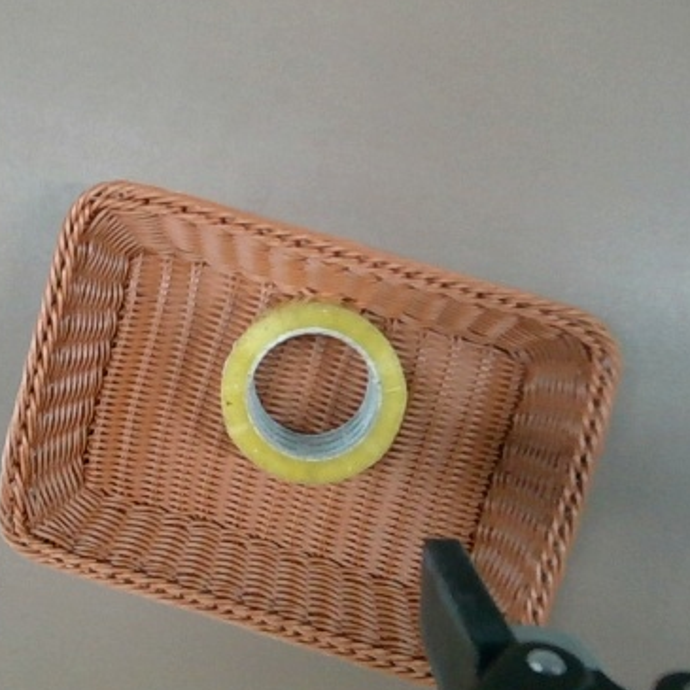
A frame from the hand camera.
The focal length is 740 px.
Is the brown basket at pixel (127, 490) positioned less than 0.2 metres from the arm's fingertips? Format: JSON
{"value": false}
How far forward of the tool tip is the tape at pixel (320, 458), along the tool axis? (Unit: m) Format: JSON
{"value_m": 0.286}
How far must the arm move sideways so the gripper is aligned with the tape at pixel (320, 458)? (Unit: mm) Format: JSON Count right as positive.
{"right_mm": 51}
